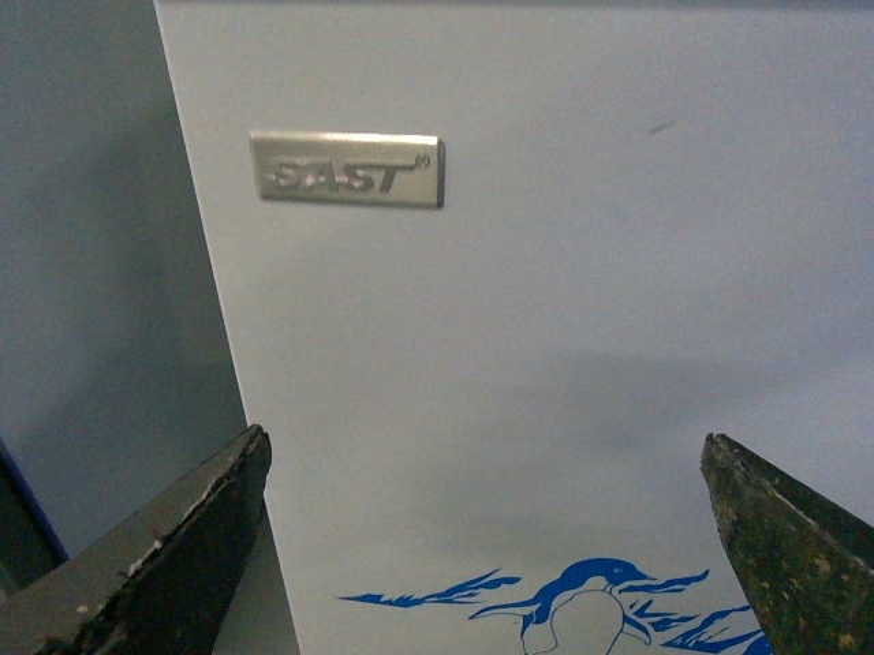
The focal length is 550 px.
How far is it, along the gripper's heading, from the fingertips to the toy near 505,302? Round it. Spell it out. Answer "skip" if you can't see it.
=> skip
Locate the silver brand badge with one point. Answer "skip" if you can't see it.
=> 346,168
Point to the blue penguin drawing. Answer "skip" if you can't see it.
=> 587,616
